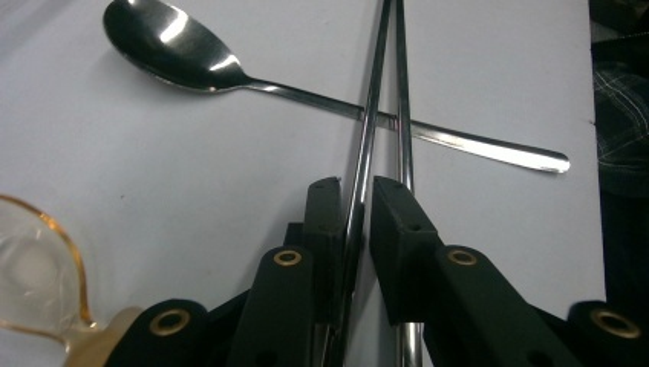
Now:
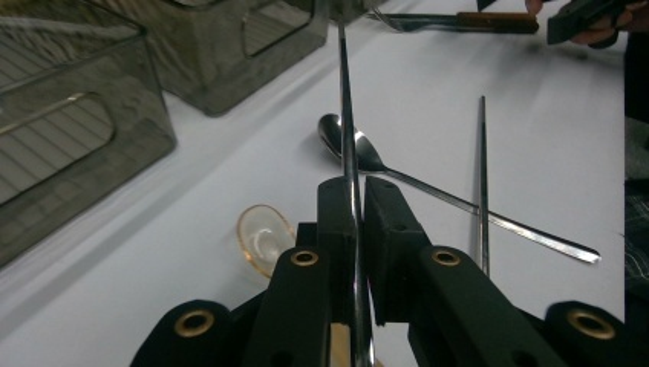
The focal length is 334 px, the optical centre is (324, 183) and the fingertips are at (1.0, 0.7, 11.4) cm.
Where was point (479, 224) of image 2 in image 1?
[398, 143]
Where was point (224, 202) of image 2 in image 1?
out of view
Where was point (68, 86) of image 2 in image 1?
out of view
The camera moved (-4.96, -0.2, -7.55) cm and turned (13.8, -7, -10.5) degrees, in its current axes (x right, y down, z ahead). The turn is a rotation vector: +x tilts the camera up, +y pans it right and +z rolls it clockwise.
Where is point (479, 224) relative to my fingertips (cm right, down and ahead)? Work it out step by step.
Match in image 1: (398, 143)
Lens distortion: small
Without the rotation = (398, 143) rotated by (-13.8, 7, 10.5) degrees = (442, 242)
Disparity in x = 442 − 479 = -37 px
Pixels from centre = 442 − 324 = 118 px
Depth = (focal length × move right − pixels from centre × move ahead) / disparity = (334 × (-4.96) − 118 × (-7.55)) / (-37) = (-1656.64 − (-890.9)) / (-37) = -765.74 / (-37) = 20.7 cm
Right of the camera = (x − centre x) × depth / focal length = (479 − 324) × 20.7 / 334 = 9.6 cm
Down from the camera = (y − centre y) × depth / focal length = (224 − 183) × 20.7 / 334 = 2.5 cm
Offset = (right, down, depth) − fingertips = (9.6, 2.5, 20.7) − (1.0, 0.7, 11.4) = (8.6, 1.8, 9.3) cm
Between the fingers? no
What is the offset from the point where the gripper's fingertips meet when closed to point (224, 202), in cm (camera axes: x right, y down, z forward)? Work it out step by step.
Match in image 1: out of view, so can't triangulate
Estimated depth ≈ 19.4 cm
Right of the camera = (x − centre x) × depth / focal length = (224 − 324) × 19.4 / 334 = -5.8 cm
Down from the camera = (y − centre y) × depth / focal length = (202 − 183) × 19.4 / 334 = 1.1 cm
Offset = (right, down, depth) − fingertips = (-5.8, 1.1, 19.4) − (1.0, 0.7, 11.4) = (-6.8, 0.4, 8.0) cm
Between the fingers? no
